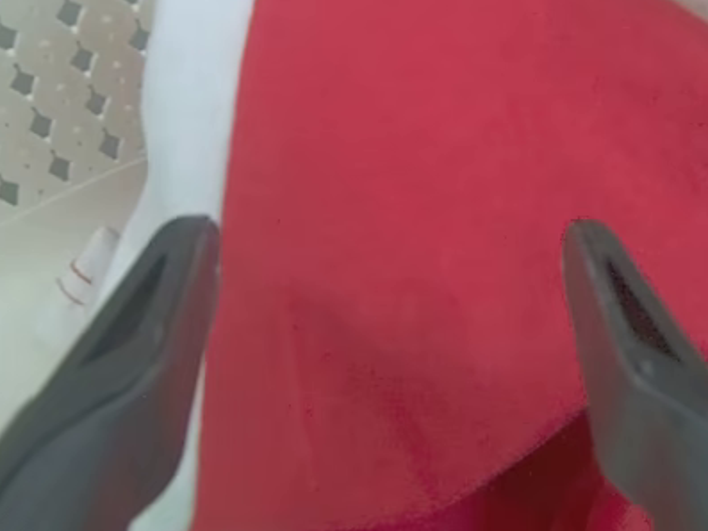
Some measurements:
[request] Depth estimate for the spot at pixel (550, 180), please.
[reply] 12.4 cm
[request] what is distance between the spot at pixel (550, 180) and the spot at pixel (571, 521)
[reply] 5.7 cm
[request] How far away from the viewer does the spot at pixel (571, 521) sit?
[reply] 14.0 cm
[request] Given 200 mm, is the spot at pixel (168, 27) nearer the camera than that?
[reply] yes
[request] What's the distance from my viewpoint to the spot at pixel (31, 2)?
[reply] 14.4 cm
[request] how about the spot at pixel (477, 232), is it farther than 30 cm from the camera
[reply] no
